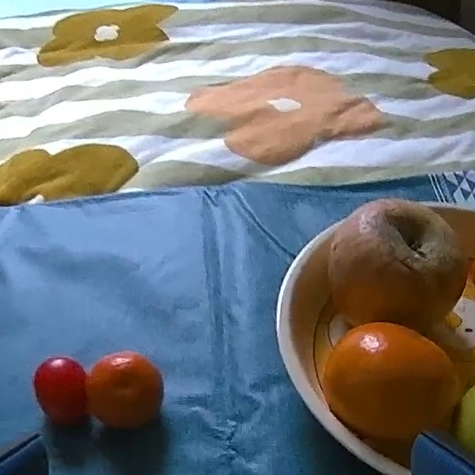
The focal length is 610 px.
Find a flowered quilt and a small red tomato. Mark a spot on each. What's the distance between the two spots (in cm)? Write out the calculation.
Flowered quilt: at (296, 90), depth ≈ 93.5 cm
Small red tomato: at (60, 377), depth ≈ 28.7 cm
Gap across the image ≈ 42.2 cm
Depth gap = 93.5 - 28.7 = 64.8 cm
Total distance = sqrt(gap across the image^2 + depth gap^2) = sqrt(42.2^2 + 64.8^2) = 77.3 cm
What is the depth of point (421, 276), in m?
0.279
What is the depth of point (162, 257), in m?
0.384
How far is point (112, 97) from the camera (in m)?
0.943
